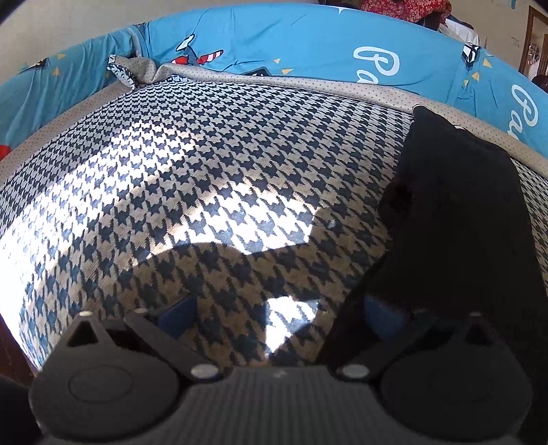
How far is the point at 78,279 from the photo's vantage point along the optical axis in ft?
0.490

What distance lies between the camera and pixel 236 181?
0.763 ft

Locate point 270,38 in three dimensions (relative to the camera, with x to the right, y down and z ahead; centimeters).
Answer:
(-1.8, -38.0, 38.1)

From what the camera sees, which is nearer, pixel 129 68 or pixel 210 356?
pixel 210 356

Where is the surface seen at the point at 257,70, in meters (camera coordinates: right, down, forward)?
(-0.042, -0.312, 0.405)

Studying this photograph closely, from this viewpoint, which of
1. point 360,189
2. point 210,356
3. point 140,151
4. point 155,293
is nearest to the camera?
point 210,356

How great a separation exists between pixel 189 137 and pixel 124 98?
11.39 inches

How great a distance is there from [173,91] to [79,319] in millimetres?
461

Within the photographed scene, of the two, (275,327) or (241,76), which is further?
(241,76)

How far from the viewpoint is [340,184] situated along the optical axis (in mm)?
236

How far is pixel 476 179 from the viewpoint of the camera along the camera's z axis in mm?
210

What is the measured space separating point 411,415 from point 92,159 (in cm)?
37.8

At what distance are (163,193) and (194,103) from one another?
0.221m

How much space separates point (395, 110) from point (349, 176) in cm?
24.1

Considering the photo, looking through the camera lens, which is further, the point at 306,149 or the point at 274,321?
the point at 306,149

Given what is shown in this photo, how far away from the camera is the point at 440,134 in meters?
0.239

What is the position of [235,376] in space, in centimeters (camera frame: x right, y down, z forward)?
(-1.2, 3.8, 6.1)

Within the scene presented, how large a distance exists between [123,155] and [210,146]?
0.373 feet

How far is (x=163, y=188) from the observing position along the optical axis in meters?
0.225

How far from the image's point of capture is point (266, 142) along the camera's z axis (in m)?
0.277

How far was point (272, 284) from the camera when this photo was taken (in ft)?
0.541

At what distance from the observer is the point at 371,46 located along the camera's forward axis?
338 millimetres

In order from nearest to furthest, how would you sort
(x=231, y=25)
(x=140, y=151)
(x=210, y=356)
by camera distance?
(x=210, y=356)
(x=140, y=151)
(x=231, y=25)
